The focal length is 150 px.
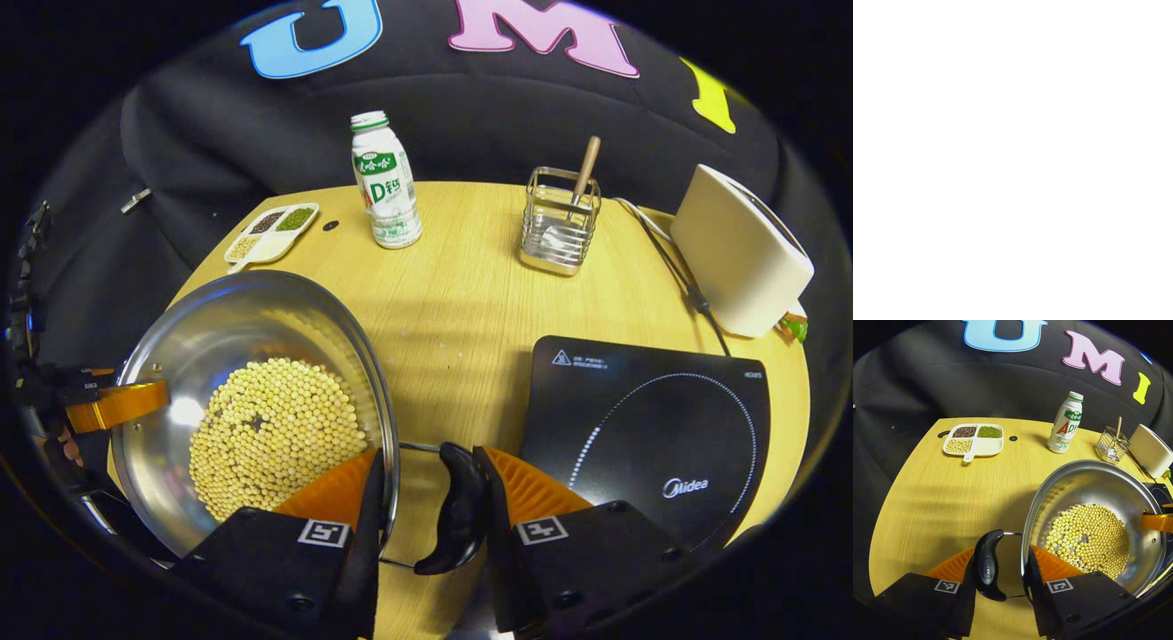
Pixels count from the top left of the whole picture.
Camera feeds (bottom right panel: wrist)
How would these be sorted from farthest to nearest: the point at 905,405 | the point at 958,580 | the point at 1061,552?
1. the point at 905,405
2. the point at 1061,552
3. the point at 958,580

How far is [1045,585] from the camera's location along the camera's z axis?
6.2cm

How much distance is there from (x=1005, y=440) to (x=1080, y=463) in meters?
0.262

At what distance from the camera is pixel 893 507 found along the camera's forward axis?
208 mm

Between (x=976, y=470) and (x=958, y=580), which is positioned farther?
(x=976, y=470)

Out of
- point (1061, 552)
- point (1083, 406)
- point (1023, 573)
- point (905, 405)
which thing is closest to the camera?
point (1023, 573)

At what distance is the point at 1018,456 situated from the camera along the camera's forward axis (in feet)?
1.172

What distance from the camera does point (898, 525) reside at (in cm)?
18.6

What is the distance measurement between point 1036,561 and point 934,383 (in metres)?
0.613

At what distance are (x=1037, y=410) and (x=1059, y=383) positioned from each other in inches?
7.25

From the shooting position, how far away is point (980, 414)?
518mm

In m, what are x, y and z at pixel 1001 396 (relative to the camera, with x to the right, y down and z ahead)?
(-0.038, -0.376, 0.471)

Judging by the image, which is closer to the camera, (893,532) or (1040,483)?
(893,532)

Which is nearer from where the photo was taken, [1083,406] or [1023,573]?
[1023,573]

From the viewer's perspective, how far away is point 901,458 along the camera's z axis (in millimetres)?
538

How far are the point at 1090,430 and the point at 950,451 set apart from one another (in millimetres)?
682

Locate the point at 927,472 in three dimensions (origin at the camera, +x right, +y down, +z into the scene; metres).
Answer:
(-0.193, -0.021, 0.281)

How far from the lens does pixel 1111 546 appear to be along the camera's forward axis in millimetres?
174

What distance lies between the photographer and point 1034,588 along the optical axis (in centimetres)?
6.6

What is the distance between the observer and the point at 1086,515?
0.705 feet

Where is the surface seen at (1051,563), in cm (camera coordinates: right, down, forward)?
(3.2, 7.5, 9.3)

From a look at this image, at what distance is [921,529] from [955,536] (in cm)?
6.3

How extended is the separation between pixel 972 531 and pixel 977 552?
0.114 m
